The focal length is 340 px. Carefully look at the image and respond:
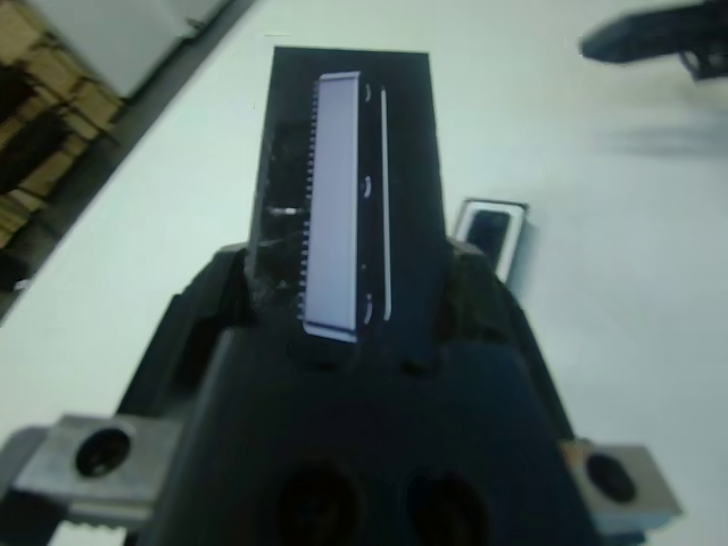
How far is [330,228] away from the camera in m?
0.093

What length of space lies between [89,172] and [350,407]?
9.209ft

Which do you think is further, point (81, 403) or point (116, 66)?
point (116, 66)

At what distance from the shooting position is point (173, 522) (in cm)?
3.6

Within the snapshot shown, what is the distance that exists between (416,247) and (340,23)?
60.4cm

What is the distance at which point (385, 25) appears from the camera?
1.622 feet

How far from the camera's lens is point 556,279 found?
0.254 m

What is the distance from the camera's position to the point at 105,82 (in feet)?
7.423

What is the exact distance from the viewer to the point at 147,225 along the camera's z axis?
45.6 cm

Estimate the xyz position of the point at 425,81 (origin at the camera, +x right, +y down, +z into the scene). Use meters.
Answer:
(0.026, -0.064, 0.111)

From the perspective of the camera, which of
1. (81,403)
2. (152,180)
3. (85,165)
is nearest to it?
(81,403)

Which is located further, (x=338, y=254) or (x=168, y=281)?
(x=168, y=281)

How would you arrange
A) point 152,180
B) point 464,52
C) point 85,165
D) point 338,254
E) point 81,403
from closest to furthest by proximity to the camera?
point 338,254
point 81,403
point 464,52
point 152,180
point 85,165

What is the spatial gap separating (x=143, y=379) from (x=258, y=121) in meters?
0.494

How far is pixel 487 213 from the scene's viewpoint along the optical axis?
278 mm

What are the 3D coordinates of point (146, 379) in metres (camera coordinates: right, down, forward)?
(-0.040, 0.021, 0.066)

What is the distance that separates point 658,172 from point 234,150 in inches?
18.36

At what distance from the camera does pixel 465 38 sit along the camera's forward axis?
1.377 feet

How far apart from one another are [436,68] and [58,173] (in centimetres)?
259.4

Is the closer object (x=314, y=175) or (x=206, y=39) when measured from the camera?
(x=314, y=175)

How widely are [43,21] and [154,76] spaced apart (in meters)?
0.711

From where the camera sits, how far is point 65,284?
1.492 ft

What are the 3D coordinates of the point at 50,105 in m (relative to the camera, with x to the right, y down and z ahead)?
(-1.723, -0.989, 1.901)
